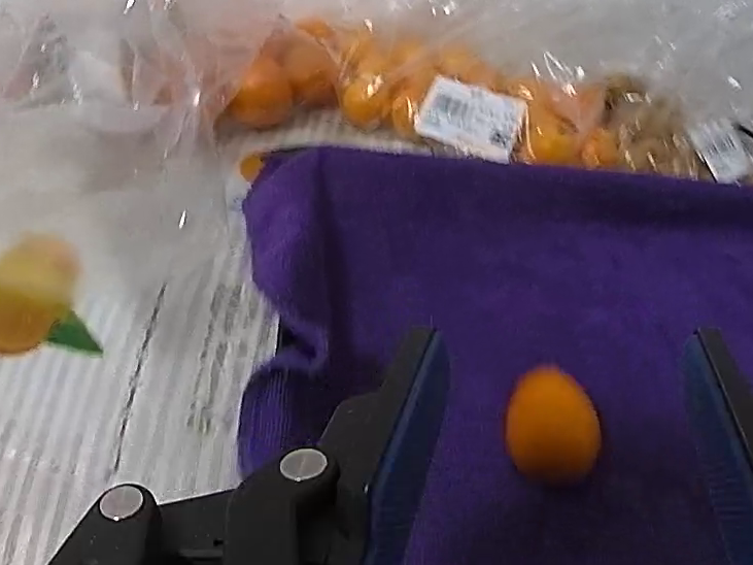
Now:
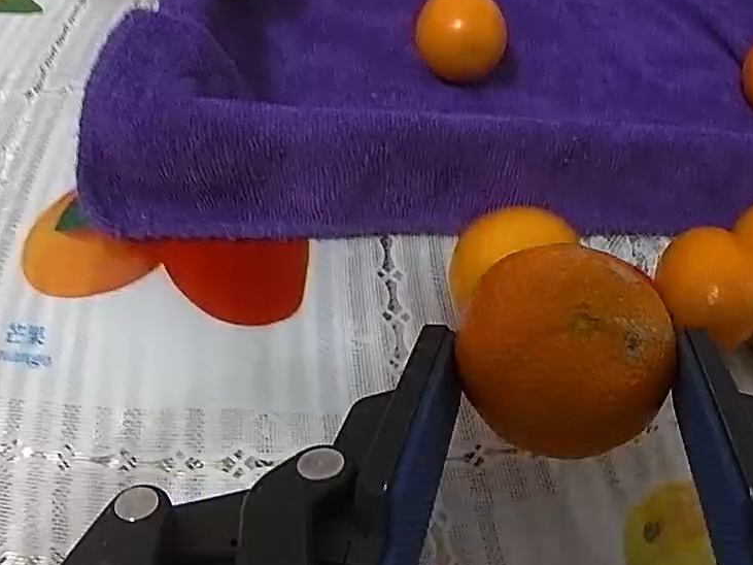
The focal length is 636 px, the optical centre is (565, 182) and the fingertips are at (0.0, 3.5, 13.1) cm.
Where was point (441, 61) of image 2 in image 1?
[533, 468]
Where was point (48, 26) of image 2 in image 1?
[113, 378]
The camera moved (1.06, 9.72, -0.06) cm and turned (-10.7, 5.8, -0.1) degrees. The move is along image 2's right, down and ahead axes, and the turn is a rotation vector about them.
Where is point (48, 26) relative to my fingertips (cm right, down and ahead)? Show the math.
In image 1: (113, 378)
Lens distortion: too large to triangulate
Estimated depth ≈ 17.6 cm
Right of the camera ≈ -19.6 cm
Down from the camera ≈ -5.9 cm
From the fingertips = (right, down, depth) − fingertips = (-19.6, -5.9, 17.6) − (0.0, 3.5, 13.1) = (-19.6, -9.4, 4.5) cm
If I closed now, would that point be between the fingertips? no
